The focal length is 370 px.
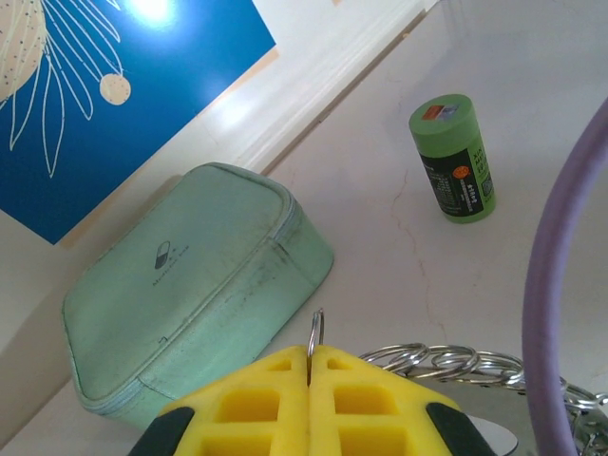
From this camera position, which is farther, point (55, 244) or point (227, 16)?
point (227, 16)

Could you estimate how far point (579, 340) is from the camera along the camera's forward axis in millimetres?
240

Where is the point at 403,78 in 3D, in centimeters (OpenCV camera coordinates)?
(15.3, -23.1, 57.7)

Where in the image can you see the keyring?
[447,362]

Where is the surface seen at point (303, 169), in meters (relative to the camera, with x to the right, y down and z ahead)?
(-0.002, -0.084, 0.542)

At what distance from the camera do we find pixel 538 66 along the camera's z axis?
43.8cm

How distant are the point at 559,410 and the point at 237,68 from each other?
558 millimetres

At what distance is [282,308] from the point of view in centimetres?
35.4

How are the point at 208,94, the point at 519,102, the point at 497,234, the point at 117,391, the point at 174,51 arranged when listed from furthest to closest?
the point at 208,94
the point at 174,51
the point at 519,102
the point at 497,234
the point at 117,391

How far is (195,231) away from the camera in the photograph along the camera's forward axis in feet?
1.287

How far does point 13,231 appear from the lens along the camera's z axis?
0.435m

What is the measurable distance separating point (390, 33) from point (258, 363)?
74.9 centimetres

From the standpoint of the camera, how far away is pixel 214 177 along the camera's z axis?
0.447m

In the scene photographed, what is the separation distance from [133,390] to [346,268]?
0.216 metres

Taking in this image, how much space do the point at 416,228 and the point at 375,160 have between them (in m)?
0.138

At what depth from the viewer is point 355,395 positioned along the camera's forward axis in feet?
0.235

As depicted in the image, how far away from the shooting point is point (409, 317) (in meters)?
0.309

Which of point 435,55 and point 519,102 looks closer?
point 519,102
